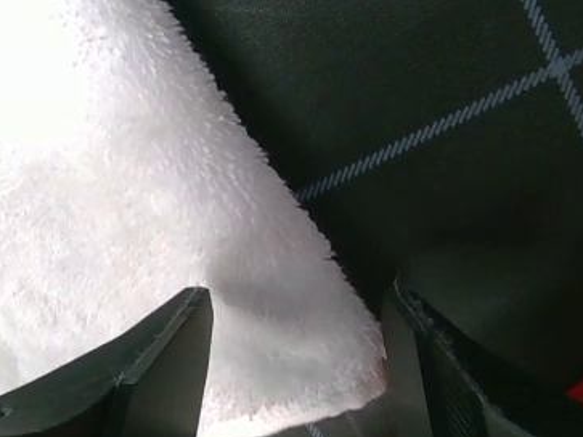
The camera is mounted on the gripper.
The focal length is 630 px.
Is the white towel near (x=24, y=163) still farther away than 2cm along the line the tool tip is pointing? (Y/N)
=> Y
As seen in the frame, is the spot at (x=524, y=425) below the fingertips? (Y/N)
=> Y
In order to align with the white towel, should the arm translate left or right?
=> left
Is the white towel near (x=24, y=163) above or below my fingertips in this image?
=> above
